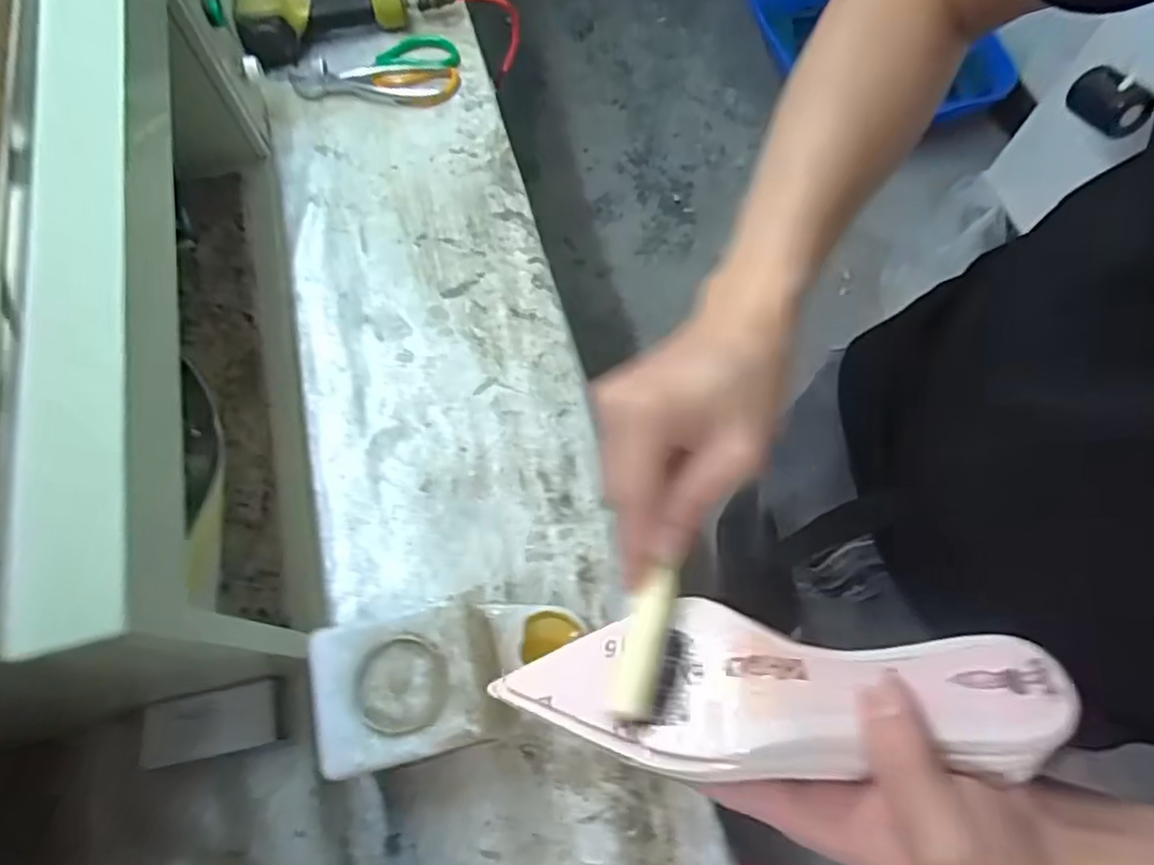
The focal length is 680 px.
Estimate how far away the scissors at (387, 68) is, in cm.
83.8
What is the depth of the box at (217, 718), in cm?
55.6
